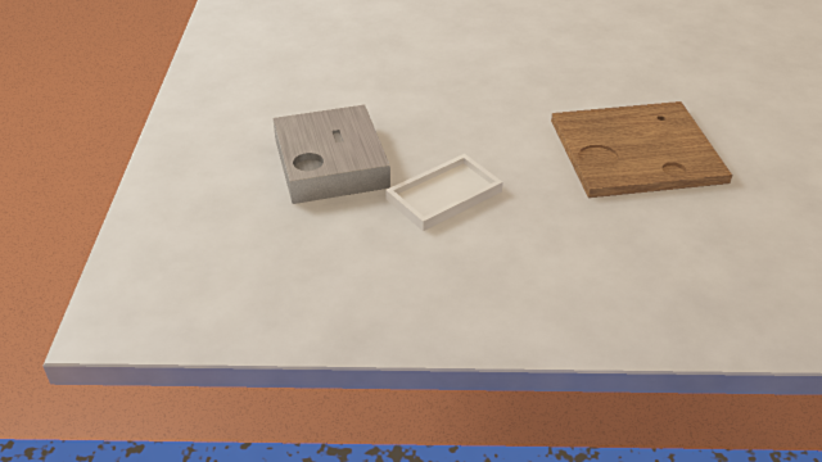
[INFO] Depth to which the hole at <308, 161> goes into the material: 0.9 cm
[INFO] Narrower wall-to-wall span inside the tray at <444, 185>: 5.5 cm
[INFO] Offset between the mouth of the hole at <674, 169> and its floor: 0.5 cm
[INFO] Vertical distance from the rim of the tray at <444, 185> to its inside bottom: 0.8 cm
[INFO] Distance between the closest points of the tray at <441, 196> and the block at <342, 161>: 1.4 cm
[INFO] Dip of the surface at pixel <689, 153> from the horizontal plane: 0°
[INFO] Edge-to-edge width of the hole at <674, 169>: 2.7 cm
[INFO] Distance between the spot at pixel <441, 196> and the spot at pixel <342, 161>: 11.6 cm
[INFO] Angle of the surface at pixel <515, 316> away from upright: 90°
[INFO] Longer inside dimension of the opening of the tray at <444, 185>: 9.9 cm
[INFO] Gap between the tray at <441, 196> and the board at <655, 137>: 9.1 cm
